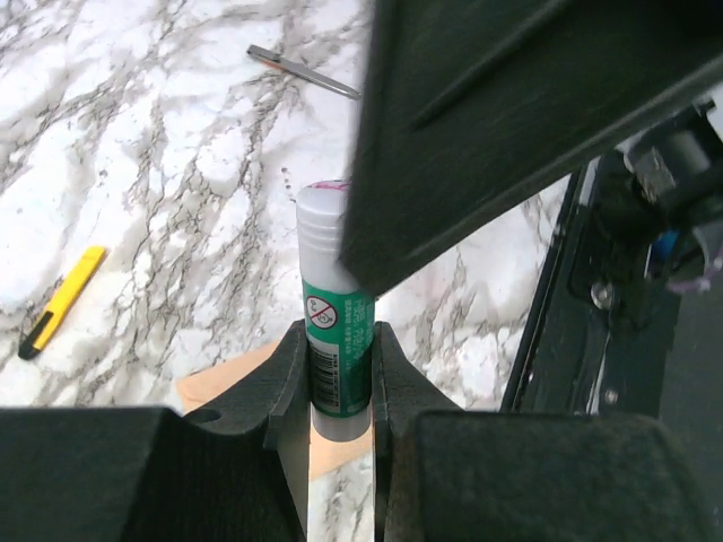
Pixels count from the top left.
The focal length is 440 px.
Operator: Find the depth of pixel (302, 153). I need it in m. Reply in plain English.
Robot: Pixel (302, 153) sits 0.451 m from the camera.
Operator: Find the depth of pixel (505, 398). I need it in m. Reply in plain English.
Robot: Pixel (505, 398) sits 0.387 m from the camera.
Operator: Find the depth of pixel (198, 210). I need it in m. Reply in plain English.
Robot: Pixel (198, 210) sits 0.410 m from the camera.
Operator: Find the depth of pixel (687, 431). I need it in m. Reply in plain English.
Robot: Pixel (687, 431) sits 0.396 m from the camera.
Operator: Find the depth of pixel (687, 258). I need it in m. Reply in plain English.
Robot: Pixel (687, 258) sits 0.467 m from the camera.
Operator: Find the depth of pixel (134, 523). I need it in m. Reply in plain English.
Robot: Pixel (134, 523) sits 0.029 m from the camera.
